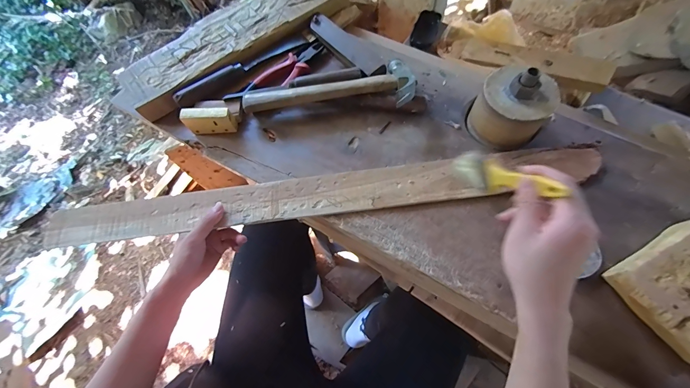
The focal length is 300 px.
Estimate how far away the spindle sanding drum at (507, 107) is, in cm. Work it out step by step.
Edges: (538, 69), (486, 145)
Real size ≈ 13.7 cm
Size in pixels = √((538 - 486)² + (145 - 69)²) = 92 px
Distance from the camera = focal length × real size / size in pixels = 300 × 13.7 / 92 = 44.7 cm
